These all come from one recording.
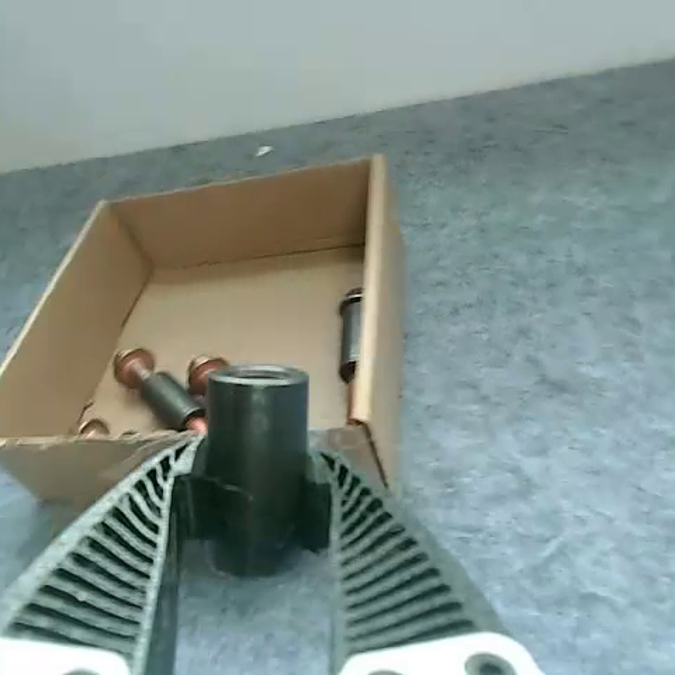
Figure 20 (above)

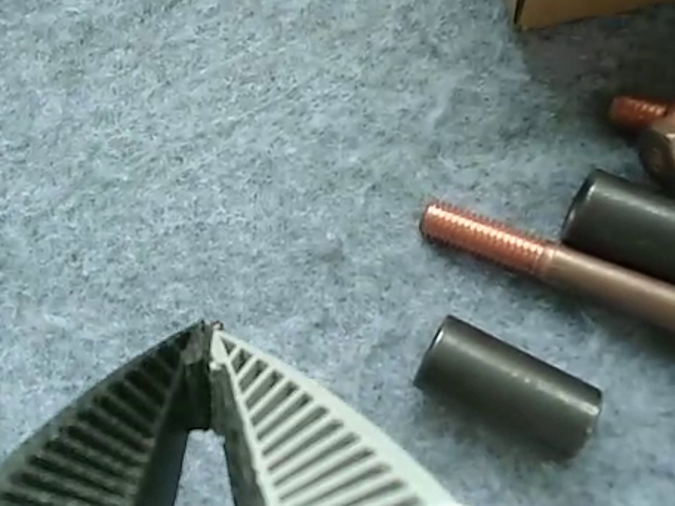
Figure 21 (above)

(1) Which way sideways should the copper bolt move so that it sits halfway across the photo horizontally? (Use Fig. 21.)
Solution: left
